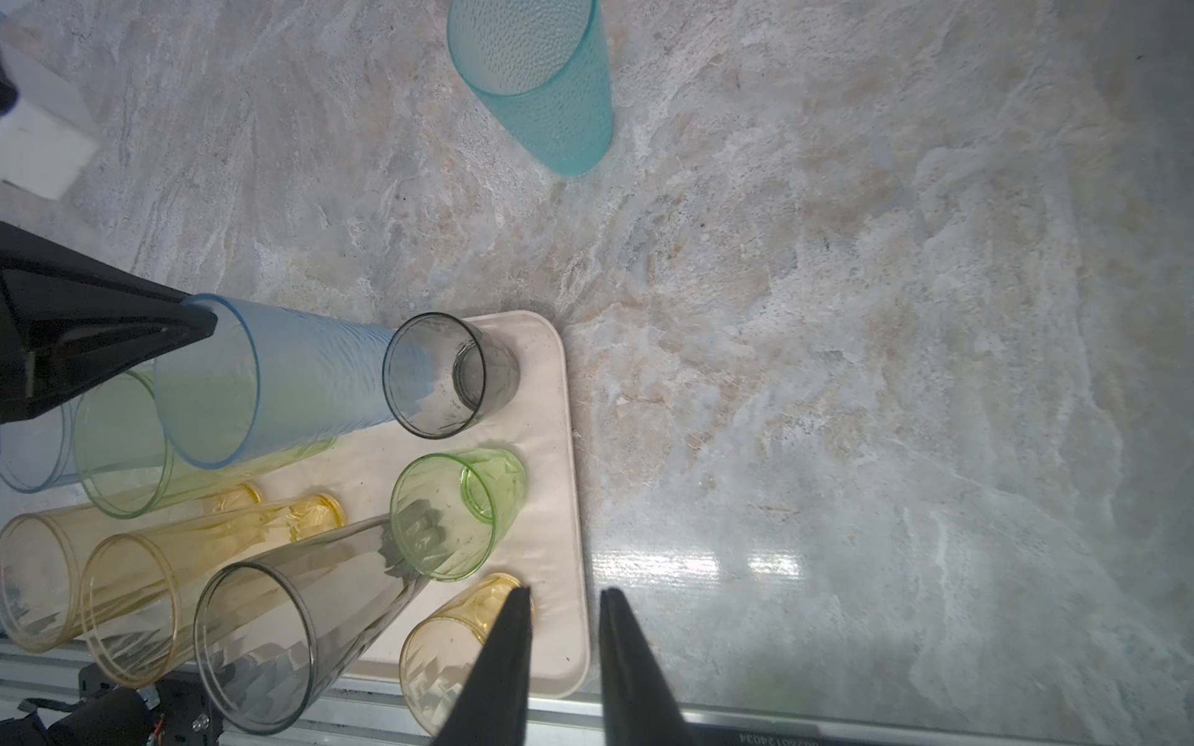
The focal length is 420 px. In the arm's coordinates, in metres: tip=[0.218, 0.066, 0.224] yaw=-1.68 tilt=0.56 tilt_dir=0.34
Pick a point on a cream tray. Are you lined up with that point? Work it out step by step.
Cream tray: at (556, 465)
Going straight down, the gripper lands at: (652, 461)
Error right in the picture ≈ -0.072 m
Error up in the picture ≈ -0.006 m
Picture right, in the arm's axes = (cos(yaw), sin(yaw)) = (cos(-1.68), sin(-1.68)) = (-0.109, -0.994)
Picture up, in the arm's axes = (-sin(yaw), cos(yaw)) = (0.994, -0.109)
Move = error right × picture right + error up × picture up = -0.072 × (-0.109, -0.994) + (-0.006) × (0.994, -0.109) = (0.002, 0.072) m
Goal = tip + move = (0.218, 0.066) + (0.002, 0.072) = (0.220, 0.138) m
Distance to move = √(0.002² + 0.072²) = 0.072 m
Lined up (within 0.02 m)? 0.072 ≥ 0.02, so no
